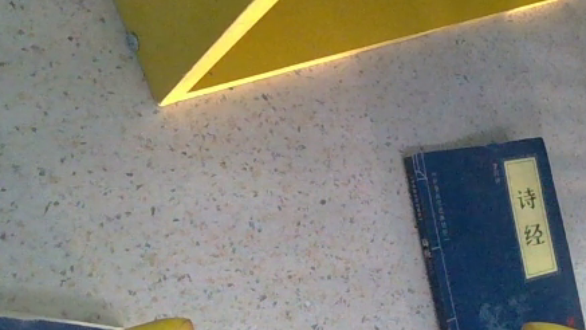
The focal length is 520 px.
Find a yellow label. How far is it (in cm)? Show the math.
Pixel: (523, 175)
Opposite edges: (519, 160), (541, 274)
Size in pixels = √((541 − 519)² + (274 − 160)²) = 116 px
Actual size ≈ 9.1 cm
Distance = focal length × actual size / size in pixels = 520 × 9.1 / 116 = 40.8 cm
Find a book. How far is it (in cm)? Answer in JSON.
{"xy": [487, 211], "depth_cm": 39.2}
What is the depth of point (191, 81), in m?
0.257
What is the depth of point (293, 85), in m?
0.336
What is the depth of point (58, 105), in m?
0.255
